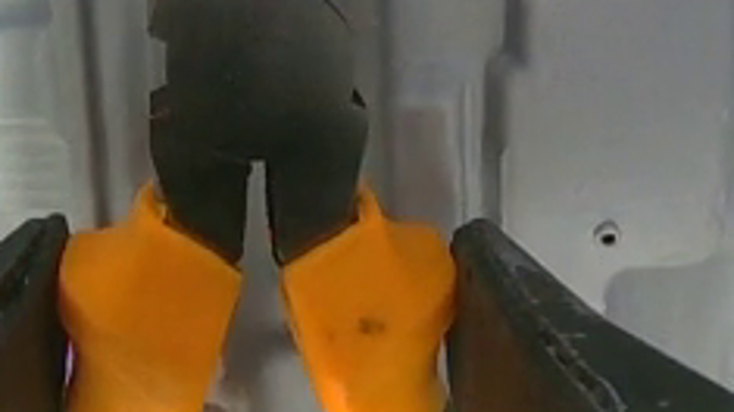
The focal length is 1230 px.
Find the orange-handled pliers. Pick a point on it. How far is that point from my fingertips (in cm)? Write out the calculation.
Where the fingertips would meet: at (258, 251), depth ≈ 14.9 cm
Orange-handled pliers: at (263, 7), depth ≈ 12.9 cm
Forward = object depth − fingertip depth = 12.9 − 14.9 = -2.0 cm
Right of the fingertips ≈ 0.1 cm
Down from the fingertips ≈ -2.8 cm
Distance = √(forward² + right² + down²) = √((-2.0)² + 0.1² + (-2.8)²) = 3.4 cm
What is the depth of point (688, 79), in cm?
16.7
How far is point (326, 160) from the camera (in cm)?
13.2
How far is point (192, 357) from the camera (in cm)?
12.8
